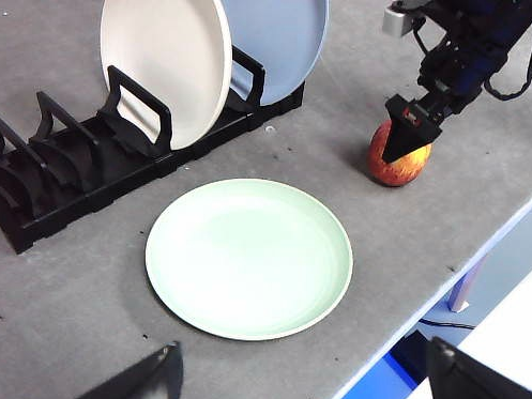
If the apple is the target, which direction of camera turn would worsen the aim, left or right?
Answer: left
If the image were mirrored left to right before planning, on which side, left or right, would the apple appear?
Answer: left
